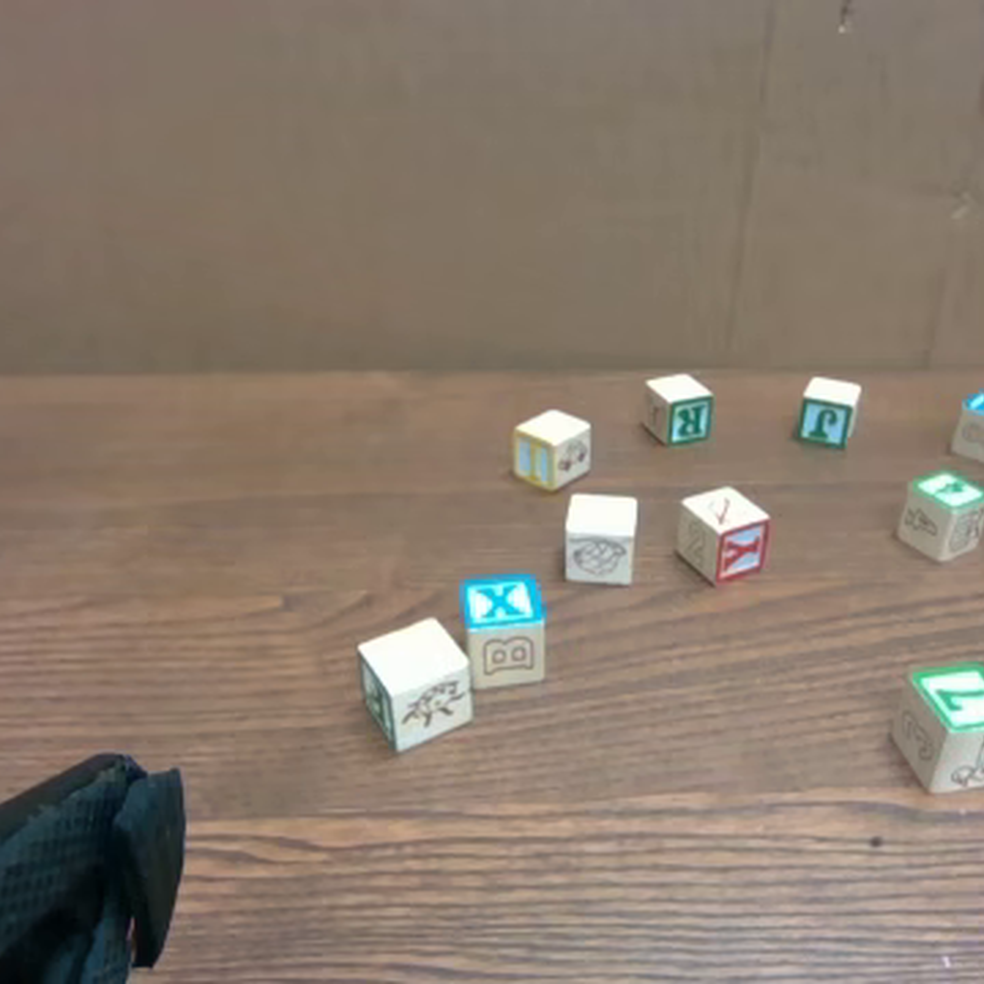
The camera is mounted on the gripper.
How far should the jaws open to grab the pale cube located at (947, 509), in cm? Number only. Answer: 3.7
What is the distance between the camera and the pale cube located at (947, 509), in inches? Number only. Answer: 16.4
